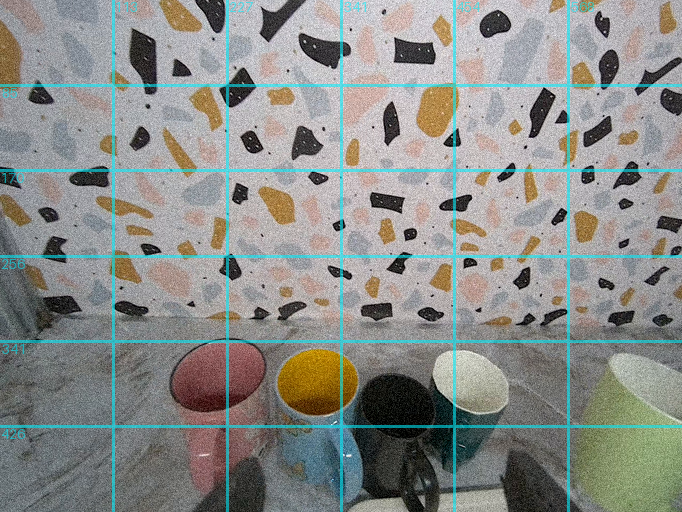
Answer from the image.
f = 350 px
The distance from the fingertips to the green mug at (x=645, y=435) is 250 mm.
